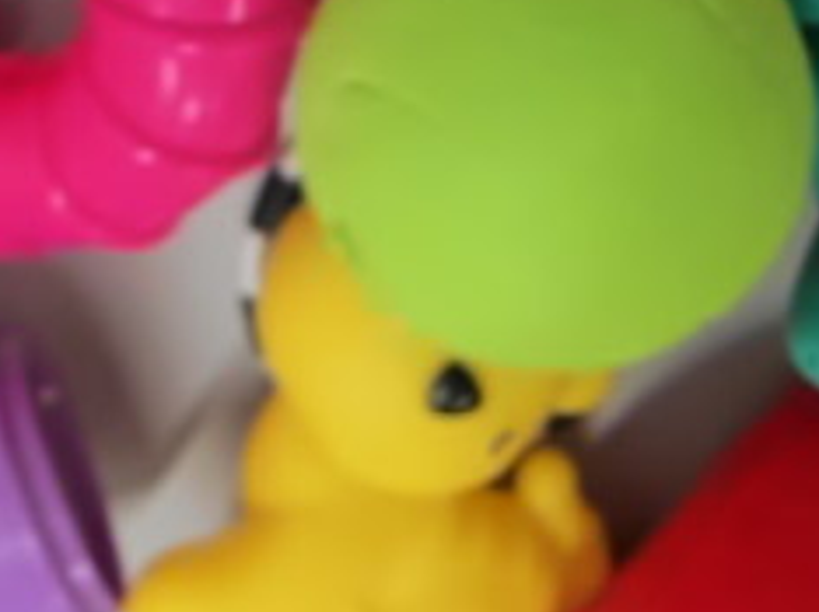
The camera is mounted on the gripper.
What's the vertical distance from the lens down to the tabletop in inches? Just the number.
9.8
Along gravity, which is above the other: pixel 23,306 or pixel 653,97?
pixel 653,97
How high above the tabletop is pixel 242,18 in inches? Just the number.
2.0
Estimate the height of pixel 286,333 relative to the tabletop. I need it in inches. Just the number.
1.0
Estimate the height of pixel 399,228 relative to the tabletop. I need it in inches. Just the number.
2.7
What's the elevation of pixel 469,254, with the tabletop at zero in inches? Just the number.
2.9
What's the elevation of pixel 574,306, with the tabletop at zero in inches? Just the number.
2.9
